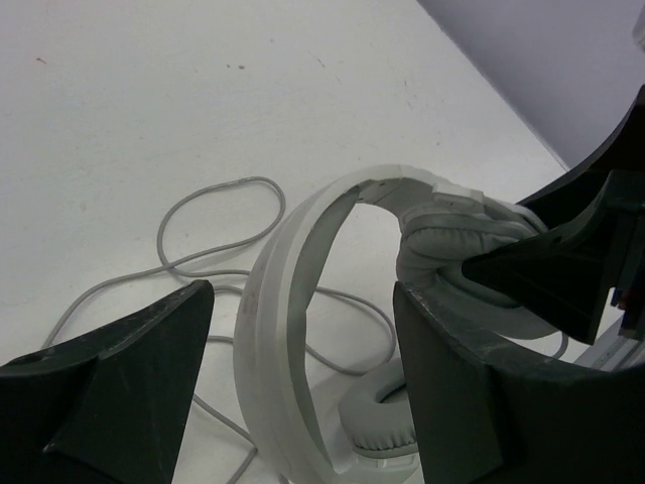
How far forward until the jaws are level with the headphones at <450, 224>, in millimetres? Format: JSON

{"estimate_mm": 72}

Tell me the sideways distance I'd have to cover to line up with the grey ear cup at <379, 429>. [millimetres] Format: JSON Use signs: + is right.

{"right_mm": 42}

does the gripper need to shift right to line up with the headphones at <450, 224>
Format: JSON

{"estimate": true}

